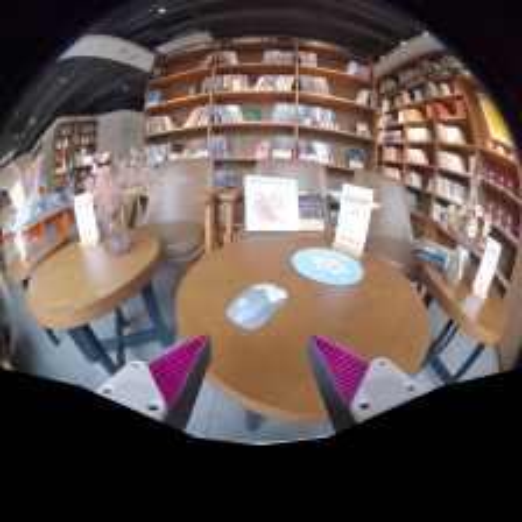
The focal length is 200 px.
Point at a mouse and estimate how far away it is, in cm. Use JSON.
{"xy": [255, 306], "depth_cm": 33.6}
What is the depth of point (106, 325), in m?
0.829
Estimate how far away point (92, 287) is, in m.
0.373
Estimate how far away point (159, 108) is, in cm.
158.7
